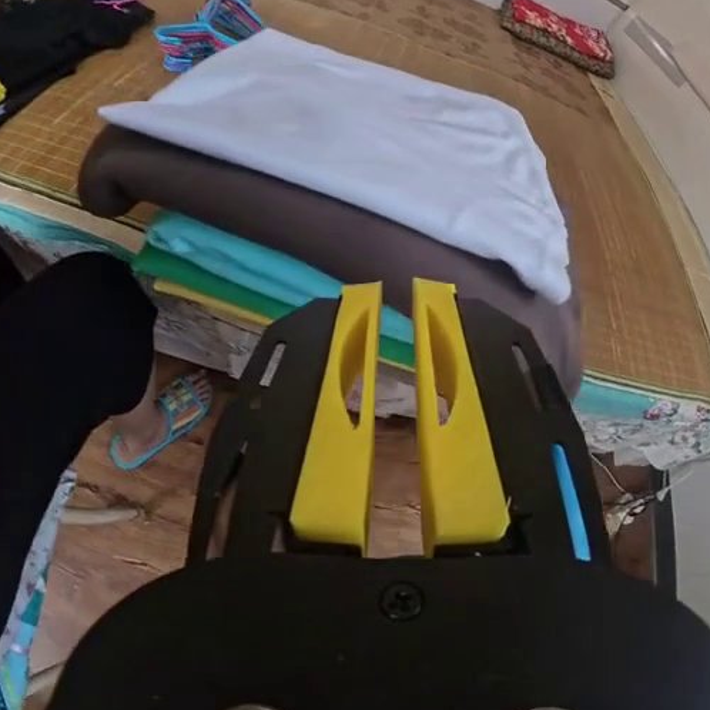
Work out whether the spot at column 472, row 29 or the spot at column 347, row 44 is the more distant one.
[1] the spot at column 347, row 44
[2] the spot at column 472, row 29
2

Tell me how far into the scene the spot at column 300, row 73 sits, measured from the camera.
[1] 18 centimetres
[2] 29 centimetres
2

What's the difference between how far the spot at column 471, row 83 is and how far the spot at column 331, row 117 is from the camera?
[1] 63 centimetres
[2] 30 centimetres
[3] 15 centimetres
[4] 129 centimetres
1

